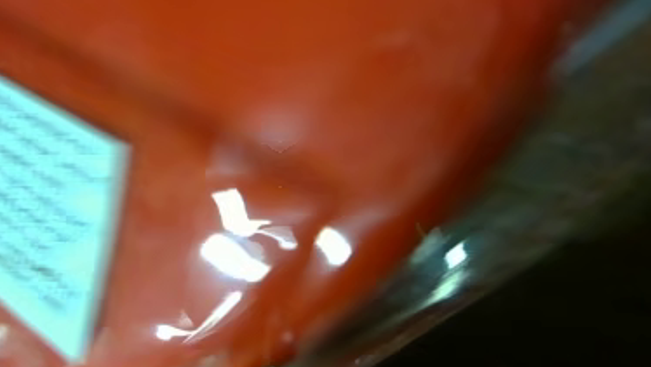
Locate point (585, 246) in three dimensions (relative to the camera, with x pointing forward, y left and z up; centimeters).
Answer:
(6.9, -3.0, -0.7)

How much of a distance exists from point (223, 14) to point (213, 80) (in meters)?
0.010

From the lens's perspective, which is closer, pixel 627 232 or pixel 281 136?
pixel 627 232

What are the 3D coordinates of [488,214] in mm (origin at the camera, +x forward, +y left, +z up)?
(76, -21, -4)

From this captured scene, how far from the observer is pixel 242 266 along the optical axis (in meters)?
0.096

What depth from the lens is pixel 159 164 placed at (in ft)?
0.329

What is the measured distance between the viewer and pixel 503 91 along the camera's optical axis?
2.85 inches

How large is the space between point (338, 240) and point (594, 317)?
0.116 ft

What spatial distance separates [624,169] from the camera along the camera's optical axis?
0.066 meters

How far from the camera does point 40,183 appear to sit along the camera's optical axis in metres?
0.114

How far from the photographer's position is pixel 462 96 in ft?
0.246

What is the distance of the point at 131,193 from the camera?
104 millimetres

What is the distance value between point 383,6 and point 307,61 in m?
0.014

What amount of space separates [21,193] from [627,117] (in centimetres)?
11.1

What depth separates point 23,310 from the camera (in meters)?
0.125

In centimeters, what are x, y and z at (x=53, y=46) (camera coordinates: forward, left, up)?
(10.7, 5.4, 2.7)

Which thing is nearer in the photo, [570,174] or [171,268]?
[570,174]

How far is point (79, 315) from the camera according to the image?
0.387 ft

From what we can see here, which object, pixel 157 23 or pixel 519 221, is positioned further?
pixel 157 23

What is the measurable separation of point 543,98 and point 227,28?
0.048 metres

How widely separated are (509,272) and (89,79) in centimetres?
8.1
